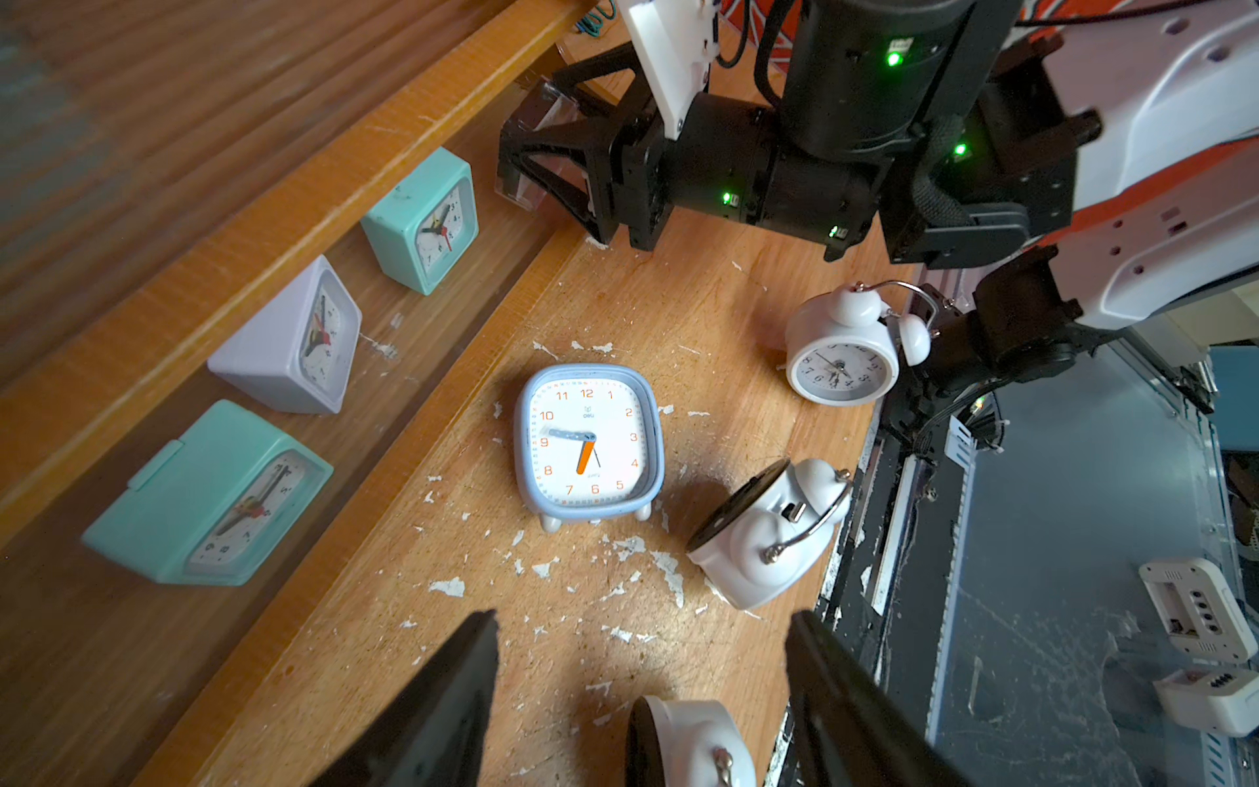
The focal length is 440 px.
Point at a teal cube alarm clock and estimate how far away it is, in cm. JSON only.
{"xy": [216, 498], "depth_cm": 16.5}
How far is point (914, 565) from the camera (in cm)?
37.6
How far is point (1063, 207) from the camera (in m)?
0.205
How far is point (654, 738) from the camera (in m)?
0.205
